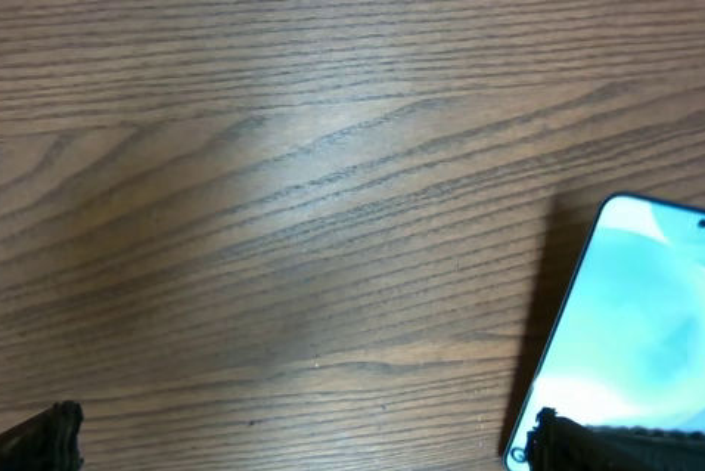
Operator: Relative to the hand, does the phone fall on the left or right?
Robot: right
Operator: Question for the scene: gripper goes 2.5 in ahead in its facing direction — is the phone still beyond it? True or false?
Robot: True.
